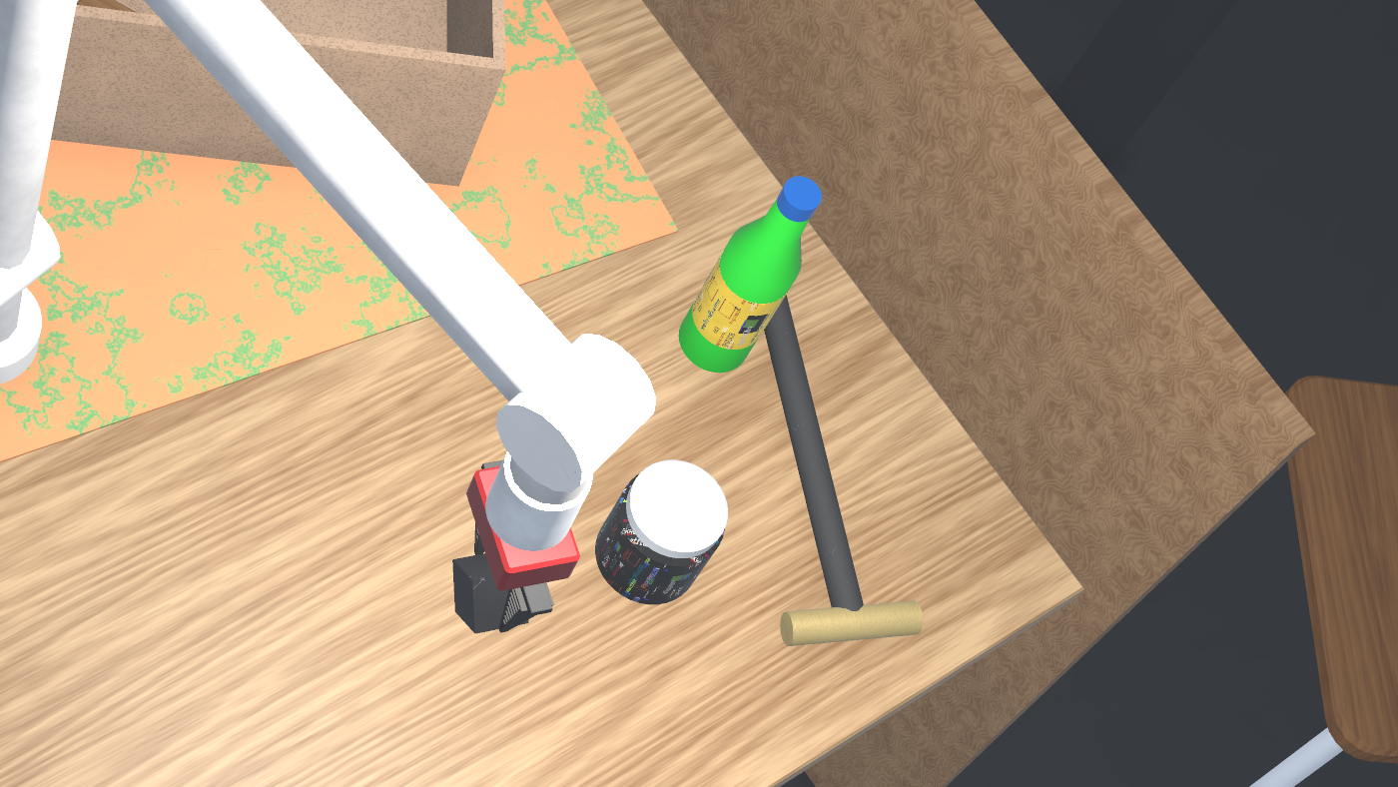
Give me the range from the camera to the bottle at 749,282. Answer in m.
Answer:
2.1 m
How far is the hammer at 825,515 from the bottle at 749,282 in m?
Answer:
0.2 m
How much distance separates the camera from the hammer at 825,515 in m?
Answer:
2.2 m
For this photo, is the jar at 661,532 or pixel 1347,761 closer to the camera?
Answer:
The jar at 661,532
